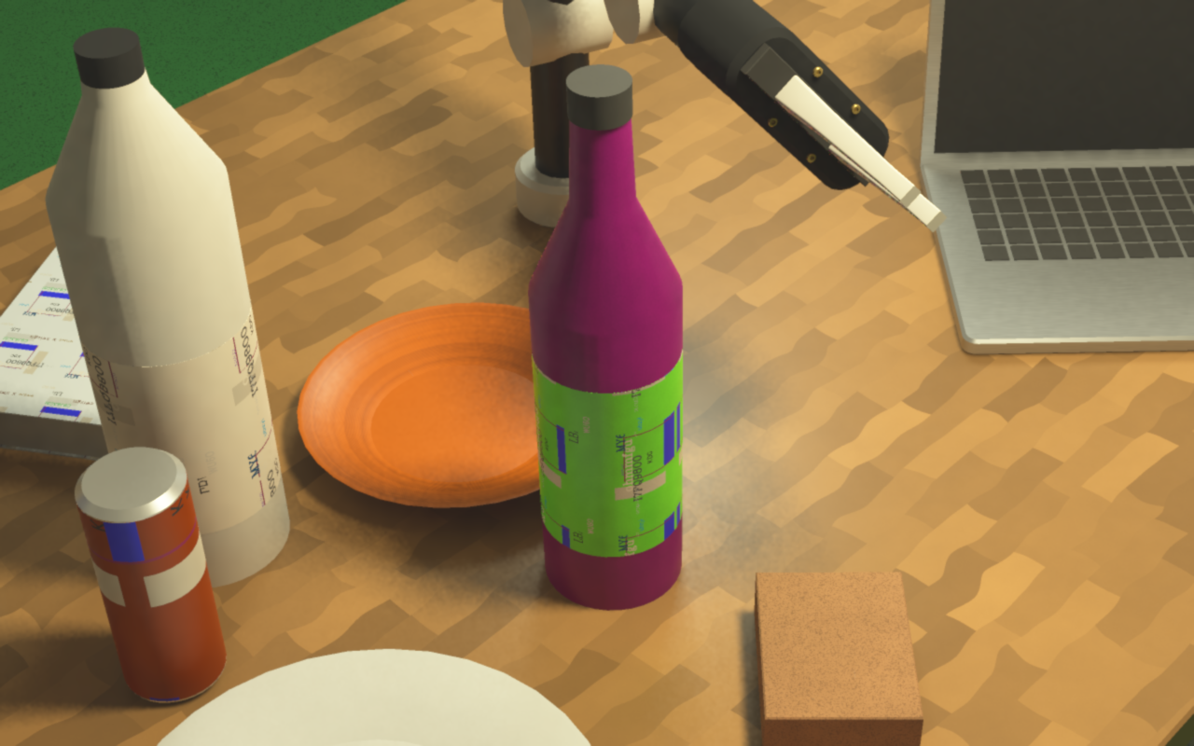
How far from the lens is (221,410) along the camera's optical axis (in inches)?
36.92

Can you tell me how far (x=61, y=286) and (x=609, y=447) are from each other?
45.5cm

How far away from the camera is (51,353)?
1125 millimetres

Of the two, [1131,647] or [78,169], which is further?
[1131,647]

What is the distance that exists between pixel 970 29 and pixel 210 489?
61.9cm

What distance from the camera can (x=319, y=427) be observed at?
1081mm

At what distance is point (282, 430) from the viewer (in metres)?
1.107

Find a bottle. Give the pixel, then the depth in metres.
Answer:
[166,301], 0.885 metres

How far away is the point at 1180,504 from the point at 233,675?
533 mm

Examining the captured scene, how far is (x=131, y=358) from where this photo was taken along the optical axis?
0.904m

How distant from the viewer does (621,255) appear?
0.857 m

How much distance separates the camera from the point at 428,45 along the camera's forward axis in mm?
1487

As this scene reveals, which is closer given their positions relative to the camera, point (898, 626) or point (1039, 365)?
point (898, 626)

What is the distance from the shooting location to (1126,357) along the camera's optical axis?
1.141 m

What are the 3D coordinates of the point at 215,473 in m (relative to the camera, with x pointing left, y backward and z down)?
(0.200, -0.957, 0.053)

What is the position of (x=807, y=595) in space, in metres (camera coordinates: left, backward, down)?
(-0.109, -0.943, 0.115)

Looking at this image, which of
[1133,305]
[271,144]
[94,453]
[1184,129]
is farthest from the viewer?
[271,144]

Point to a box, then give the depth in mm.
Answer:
(836,660), 907 mm

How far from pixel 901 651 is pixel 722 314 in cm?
33.6
